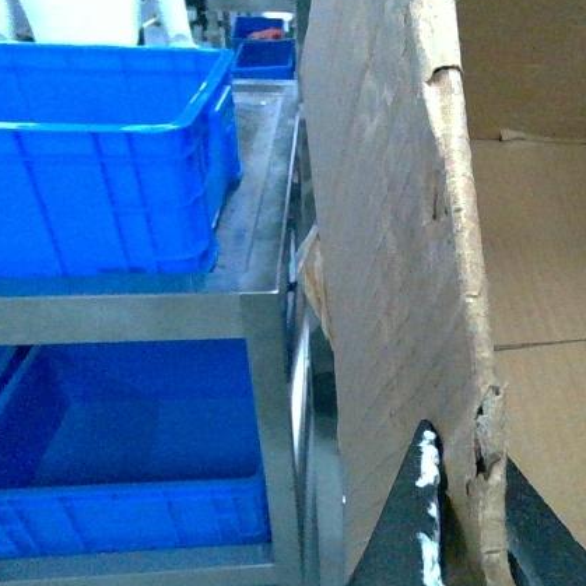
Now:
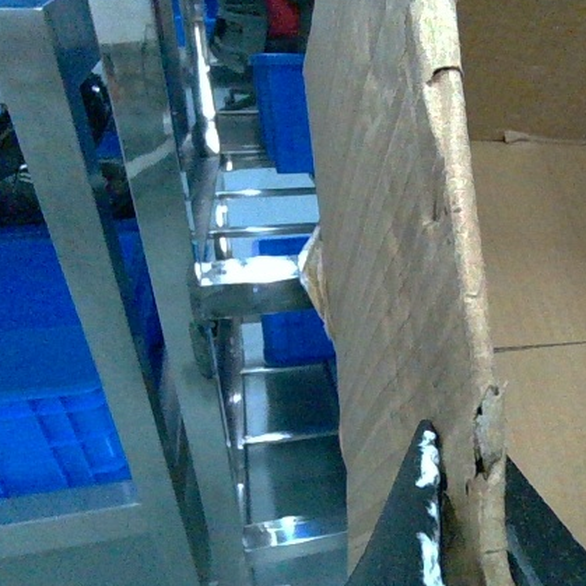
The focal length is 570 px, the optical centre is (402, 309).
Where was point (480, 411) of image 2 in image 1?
on the gripper
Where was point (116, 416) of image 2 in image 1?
[271, 507]
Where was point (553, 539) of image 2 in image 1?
on the gripper
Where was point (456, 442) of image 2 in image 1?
on the gripper
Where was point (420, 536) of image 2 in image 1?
on the gripper
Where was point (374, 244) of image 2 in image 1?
moved
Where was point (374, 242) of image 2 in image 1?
moved
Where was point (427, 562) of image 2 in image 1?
on the gripper
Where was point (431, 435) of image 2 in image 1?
on the gripper
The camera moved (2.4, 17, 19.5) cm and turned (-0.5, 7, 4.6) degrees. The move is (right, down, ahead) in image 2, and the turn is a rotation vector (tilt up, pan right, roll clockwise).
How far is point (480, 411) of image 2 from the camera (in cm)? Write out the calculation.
Match in image 1: it moves with the camera, so can't triangulate
Estimated depth: about 7.6 cm
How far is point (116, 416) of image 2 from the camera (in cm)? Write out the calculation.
Match in image 1: (271, 507)
Lens distortion: small
Without the rotation = (271, 507) rotated by (0.5, -7, -4.6) degrees = (213, 521)
Disparity in y = 521 - 416 = 105 px
Pixels from centre = 521 - 309 = 212 px
Depth = (focal length * move down - pixels from centre * move ahead) / disparity = (570 * 17 - 212 * 19.5) / 105 = (9690 - 4134) / 105 = 5556 / 105 = 52.9 cm
